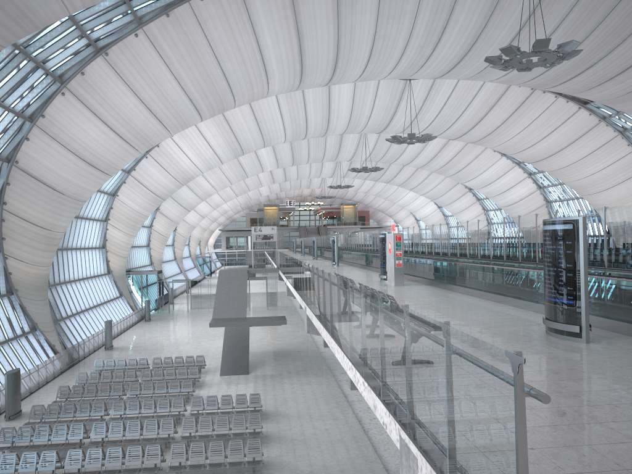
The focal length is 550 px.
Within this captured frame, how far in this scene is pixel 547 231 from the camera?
878 cm

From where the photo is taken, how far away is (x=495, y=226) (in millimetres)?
17156

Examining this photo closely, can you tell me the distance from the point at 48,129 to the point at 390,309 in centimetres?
2537

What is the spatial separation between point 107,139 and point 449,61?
1970 centimetres

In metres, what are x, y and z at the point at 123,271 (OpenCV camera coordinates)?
(-17.15, 3.06, 48.83)

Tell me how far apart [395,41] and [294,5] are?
6.45 metres

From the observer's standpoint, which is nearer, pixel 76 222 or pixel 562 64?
pixel 562 64

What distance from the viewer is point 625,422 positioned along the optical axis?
4677 millimetres

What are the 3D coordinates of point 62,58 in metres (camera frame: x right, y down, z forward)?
(-10.53, -7.41, 22.70)

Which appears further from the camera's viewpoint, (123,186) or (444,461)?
(123,186)

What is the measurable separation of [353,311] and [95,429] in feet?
46.4

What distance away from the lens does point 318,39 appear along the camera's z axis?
2788 cm

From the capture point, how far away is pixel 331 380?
2582 centimetres

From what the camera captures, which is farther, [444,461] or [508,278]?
[508,278]

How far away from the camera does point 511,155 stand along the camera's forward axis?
180 feet

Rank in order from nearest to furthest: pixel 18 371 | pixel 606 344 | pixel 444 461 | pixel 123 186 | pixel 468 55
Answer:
pixel 444 461, pixel 606 344, pixel 18 371, pixel 468 55, pixel 123 186

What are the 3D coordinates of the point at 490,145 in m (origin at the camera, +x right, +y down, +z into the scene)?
(17.13, -8.95, 53.79)

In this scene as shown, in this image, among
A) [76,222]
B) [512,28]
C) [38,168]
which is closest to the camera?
[38,168]

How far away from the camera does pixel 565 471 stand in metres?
3.74

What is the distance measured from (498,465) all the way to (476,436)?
0.28 metres

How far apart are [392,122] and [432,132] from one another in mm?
4998

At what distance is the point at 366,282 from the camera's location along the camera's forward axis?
68.2 feet

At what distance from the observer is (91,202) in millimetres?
39865
